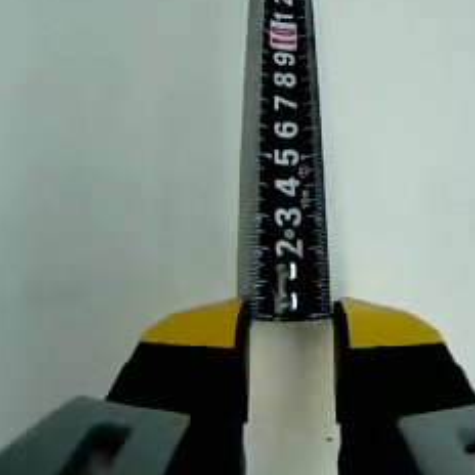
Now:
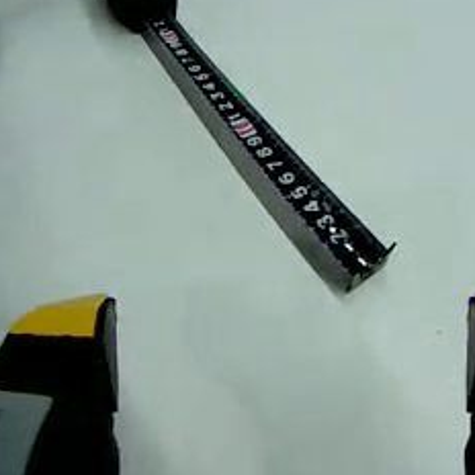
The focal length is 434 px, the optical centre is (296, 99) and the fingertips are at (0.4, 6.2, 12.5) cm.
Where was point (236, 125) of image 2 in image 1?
[277, 29]
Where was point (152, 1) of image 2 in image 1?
out of view
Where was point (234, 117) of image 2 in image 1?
[283, 18]
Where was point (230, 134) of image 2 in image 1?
[261, 34]
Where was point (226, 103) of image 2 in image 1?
out of view
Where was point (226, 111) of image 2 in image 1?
[279, 6]
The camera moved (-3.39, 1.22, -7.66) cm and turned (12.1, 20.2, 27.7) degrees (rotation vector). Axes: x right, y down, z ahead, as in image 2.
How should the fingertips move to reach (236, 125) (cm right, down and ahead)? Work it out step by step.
Same point in image 1: (277, 29)
Lens distortion: small
Corrected for the turn = (277, 29) rotated by (-12.1, -20.2, -27.7) degrees = (110, 174)
Disparity in x = 110 - 236 = -126 px
Pixels from centre = 110 - 296 = -186 px
Depth = (focal length * move right - pixels from centre * move ahead) / disparity = (434 * (-3.39) - (-186) * (-7.66)) / (-126) = (-1471.26 - 1424.76) / (-126) = -2896.02 / (-126) = 23.0 cm
Right of the camera = (x - centre x) * depth / focal length = (236 - 296) * 23.0 / 434 = -3.2 cm
Down from the camera = (y - centre y) * depth / focal length = (125 - 99) * 23.0 / 434 = 1.4 cm
Offset = (right, down, depth) - fingertips = (-3.2, 1.4, 23.0) - (0.4, 6.2, 12.5) = (-3.6, -4.8, 10.5) cm
Is that point where the fingertips would close? no
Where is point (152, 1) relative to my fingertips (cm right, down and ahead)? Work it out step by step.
Same point in image 1: out of view, so can't triangulate
Depth by eye: about 28.8 cm
Right of the camera: about -10.1 cm
Down from the camera: about -6.9 cm
Offset = (right, down, depth) - fingertips = (-10.1, -6.9, 28.8) - (0.4, 6.2, 12.5) = (-10.5, -13.1, 16.3) cm
Is that point where the fingertips would close? no
